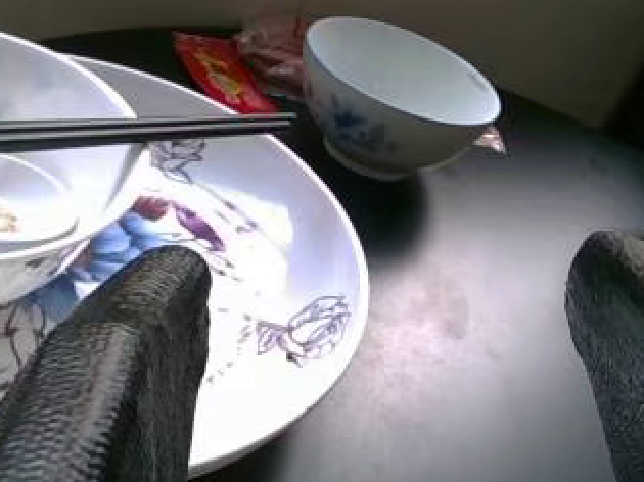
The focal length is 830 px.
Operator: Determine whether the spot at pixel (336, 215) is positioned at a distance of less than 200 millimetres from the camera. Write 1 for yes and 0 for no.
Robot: 0
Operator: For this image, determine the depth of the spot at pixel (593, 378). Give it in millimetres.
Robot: 97 millimetres
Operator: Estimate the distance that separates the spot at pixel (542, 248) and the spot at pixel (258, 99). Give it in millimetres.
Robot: 173 millimetres
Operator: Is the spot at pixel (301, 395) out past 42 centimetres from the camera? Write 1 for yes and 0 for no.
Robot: 0
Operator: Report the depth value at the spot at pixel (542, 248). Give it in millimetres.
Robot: 438 millimetres
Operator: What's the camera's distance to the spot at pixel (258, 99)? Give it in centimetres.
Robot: 45.0 centimetres
